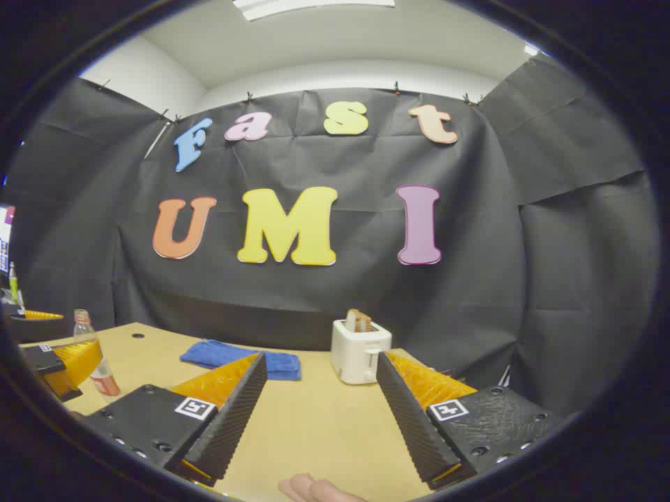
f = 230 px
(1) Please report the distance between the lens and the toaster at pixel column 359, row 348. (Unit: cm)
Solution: 48.5 centimetres.
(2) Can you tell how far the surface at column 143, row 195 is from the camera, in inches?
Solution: 32.0 inches.
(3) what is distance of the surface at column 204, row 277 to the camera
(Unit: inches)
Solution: 29.2 inches.
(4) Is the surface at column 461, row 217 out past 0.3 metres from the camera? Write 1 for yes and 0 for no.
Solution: 1
